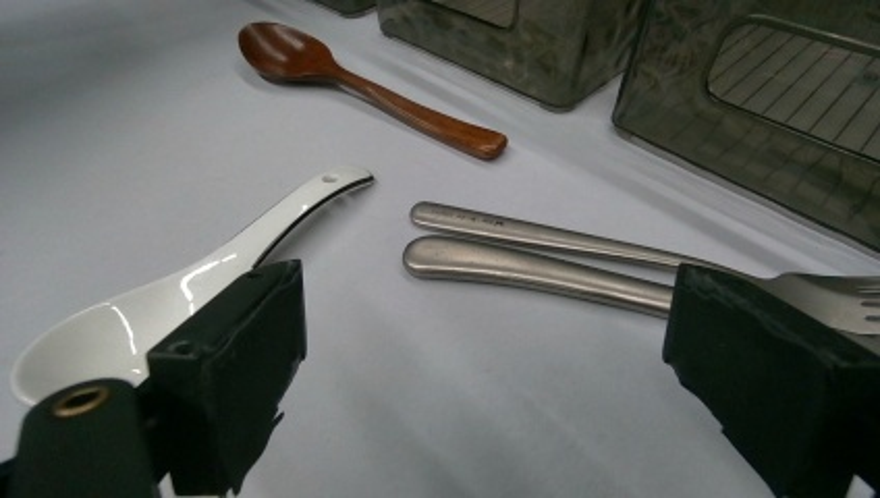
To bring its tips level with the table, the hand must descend 0.04 m.
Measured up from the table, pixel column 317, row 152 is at 0.00 m.
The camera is 0.13 m above the table.
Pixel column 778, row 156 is 0.02 m above the table.
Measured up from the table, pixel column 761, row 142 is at 0.02 m.
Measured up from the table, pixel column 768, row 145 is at 0.02 m.
